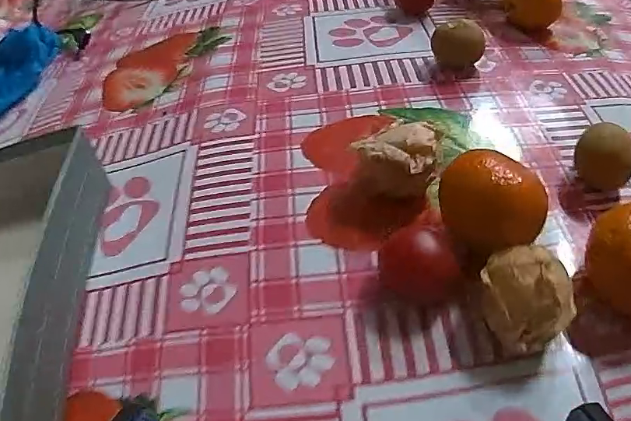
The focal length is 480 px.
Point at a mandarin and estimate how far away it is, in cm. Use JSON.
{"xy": [495, 206], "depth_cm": 13.3}
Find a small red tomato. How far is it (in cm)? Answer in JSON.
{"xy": [417, 262], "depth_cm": 13.4}
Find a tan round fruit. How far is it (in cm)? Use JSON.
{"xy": [603, 149], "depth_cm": 15.4}
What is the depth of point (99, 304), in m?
0.153
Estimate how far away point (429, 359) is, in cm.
13.4
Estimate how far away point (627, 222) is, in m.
0.123
